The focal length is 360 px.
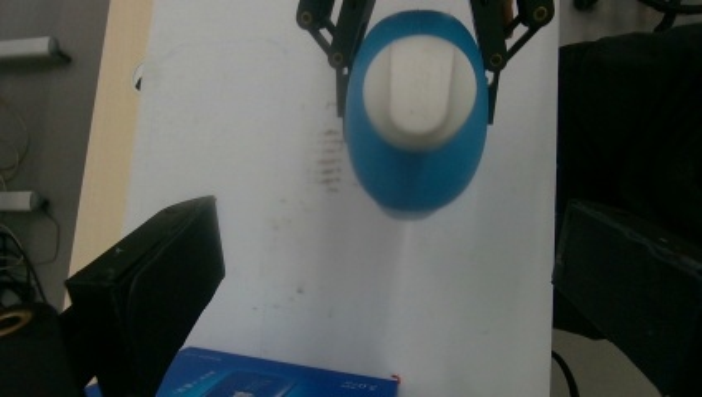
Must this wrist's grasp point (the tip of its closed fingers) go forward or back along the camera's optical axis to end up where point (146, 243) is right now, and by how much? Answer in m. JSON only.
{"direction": "back", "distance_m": 0.044}

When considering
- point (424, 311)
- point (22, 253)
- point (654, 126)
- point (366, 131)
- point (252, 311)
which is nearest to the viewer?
point (366, 131)

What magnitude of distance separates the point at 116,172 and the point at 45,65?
130.2 centimetres

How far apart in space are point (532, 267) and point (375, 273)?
0.157m

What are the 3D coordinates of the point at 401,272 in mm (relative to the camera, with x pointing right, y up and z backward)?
(53, -77, -379)

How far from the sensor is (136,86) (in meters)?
0.491

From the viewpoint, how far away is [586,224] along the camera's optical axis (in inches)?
3.14

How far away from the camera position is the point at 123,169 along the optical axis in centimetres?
48.0

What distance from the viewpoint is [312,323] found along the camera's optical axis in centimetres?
39.1

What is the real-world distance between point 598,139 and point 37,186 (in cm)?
168.4

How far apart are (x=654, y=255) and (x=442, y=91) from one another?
61mm

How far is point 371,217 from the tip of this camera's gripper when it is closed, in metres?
0.279

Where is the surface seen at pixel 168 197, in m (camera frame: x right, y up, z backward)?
(-0.229, 0.002, -0.447)

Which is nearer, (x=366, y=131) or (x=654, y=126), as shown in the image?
(x=366, y=131)

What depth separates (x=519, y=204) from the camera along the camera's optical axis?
0.364 m

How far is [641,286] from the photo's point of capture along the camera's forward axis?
6.8 centimetres

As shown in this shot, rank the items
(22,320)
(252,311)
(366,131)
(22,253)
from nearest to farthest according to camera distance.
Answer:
(22,320) → (366,131) → (252,311) → (22,253)

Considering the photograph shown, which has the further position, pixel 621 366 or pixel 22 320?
pixel 621 366

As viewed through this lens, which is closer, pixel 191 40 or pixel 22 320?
pixel 22 320

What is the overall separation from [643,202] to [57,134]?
1693 millimetres

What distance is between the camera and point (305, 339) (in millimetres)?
391

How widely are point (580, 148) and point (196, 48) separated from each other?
0.529 meters

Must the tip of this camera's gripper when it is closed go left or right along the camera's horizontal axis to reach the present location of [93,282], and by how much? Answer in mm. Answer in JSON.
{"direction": "left", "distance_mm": 51}

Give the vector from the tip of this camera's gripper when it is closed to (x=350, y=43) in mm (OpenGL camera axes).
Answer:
(-10, 79, -51)

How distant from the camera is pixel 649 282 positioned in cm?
6.6

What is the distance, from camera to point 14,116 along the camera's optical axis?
4.441 feet

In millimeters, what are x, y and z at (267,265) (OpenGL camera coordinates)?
(-96, -76, -410)
